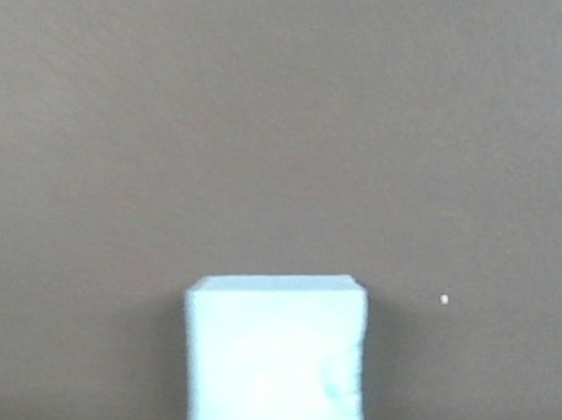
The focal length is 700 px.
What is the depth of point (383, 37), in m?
0.282
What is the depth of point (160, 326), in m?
0.294
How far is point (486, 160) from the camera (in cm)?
28.1
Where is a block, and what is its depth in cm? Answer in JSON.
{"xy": [276, 375], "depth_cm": 23.5}
